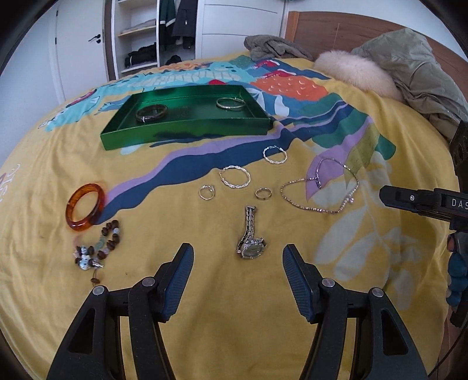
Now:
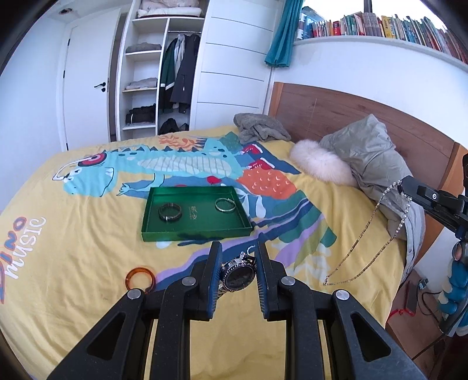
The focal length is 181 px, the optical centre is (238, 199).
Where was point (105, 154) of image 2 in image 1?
[95, 90]
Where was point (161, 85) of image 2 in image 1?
[160, 22]
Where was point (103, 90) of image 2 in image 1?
[98, 41]
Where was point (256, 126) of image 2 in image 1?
[270, 41]
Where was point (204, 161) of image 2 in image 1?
[207, 74]
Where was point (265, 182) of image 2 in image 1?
[285, 86]
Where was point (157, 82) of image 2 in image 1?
[156, 21]
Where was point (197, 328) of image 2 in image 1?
hidden
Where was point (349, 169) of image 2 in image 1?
[391, 79]
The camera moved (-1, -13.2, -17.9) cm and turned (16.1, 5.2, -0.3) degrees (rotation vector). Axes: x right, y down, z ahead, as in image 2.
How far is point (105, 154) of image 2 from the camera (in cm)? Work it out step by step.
Same point in image 1: (95, 90)
Lens distortion: too large to triangulate
Estimated depth ≈ 81.0 cm
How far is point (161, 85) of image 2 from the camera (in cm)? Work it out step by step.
Same point in image 1: (160, 22)
Lens distortion: too large to triangulate
Estimated depth ≈ 131.2 cm
